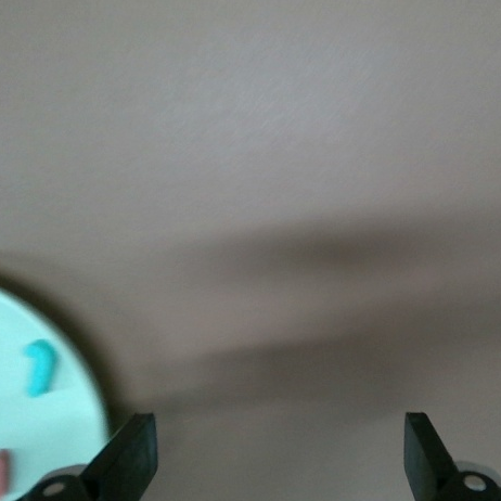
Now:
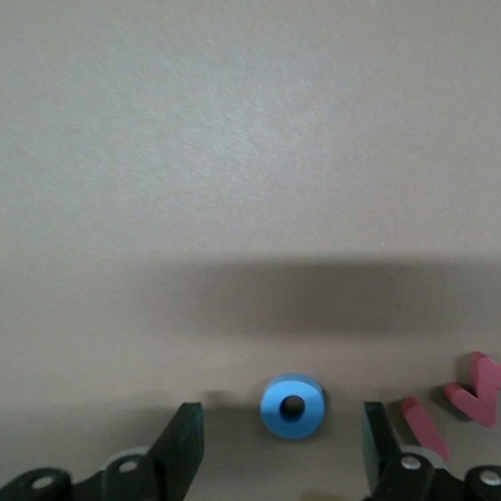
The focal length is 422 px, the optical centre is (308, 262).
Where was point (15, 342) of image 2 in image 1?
[468, 248]
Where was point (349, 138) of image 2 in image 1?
out of view
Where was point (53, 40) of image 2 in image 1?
[485, 28]
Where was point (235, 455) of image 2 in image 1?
out of view
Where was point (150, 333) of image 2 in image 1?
out of view
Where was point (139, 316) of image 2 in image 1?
out of view
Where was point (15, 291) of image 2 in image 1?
[467, 212]
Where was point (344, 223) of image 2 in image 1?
out of view
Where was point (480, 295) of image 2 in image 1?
out of view
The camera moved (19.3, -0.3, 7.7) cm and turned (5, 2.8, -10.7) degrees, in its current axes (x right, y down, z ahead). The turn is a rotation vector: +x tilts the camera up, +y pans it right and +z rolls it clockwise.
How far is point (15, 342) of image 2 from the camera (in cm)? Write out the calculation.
In image 1: (468, 248)
Lens distortion: small
Corrected for the turn = (468, 248) rotated by (-5, -2.8, 10.7) degrees = (442, 312)
Parallax in x = 442 - 15 = 427 px
Pixels from centre = 442 - 308 = 134 px
Depth = (focal length × move right - pixels from centre × move ahead) / parallax = (422 × 19.3 - 134 × 7.7) / 427 = (8144.6 - 1031.8) / 427 = 7112.8 / 427 = 16.7 cm
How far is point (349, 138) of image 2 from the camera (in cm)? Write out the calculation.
In image 1: out of view, so can't triangulate
Depth by eye ≈ 15.9 cm
